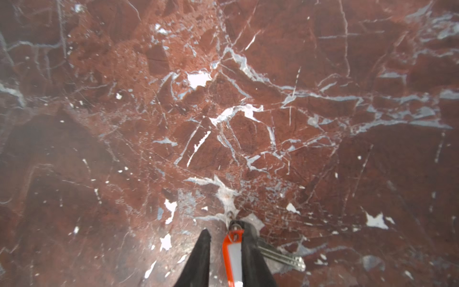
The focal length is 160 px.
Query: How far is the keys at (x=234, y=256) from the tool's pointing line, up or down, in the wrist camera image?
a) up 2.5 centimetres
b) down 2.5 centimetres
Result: b)
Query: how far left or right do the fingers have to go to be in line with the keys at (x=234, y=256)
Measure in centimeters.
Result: Right 0.9 centimetres.
